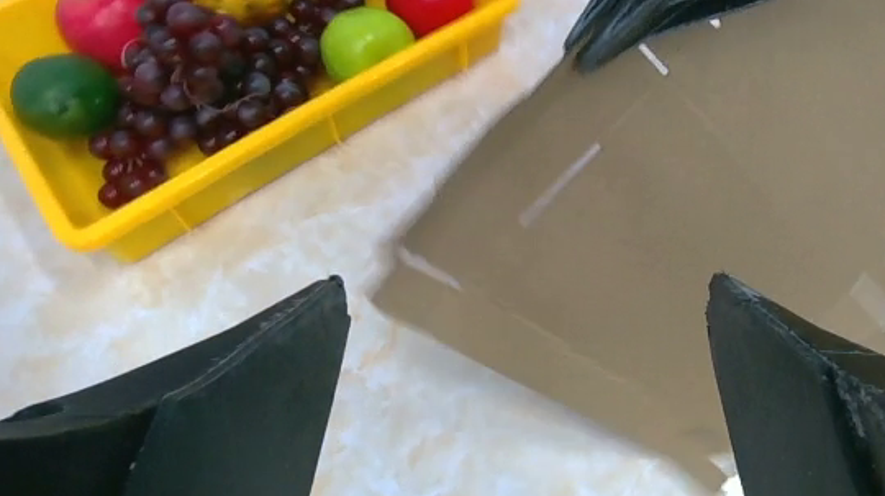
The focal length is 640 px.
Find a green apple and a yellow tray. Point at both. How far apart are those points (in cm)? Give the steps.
Green apple: at (364, 36), depth: about 47.9 cm
Yellow tray: at (58, 169), depth: about 44.4 cm
Difference in the image plane: about 23.1 cm
Depth difference = 47.9 - 44.4 = 3.5 cm
Distance = sqrt(difference in the image plane^2 + depth difference^2) = sqrt(23.1^2 + 3.5^2) = 23.4 cm
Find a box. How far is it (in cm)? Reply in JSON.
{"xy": [523, 282], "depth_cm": 30.5}
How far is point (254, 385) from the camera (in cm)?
10.0
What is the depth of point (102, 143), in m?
0.454
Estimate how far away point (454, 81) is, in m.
0.547
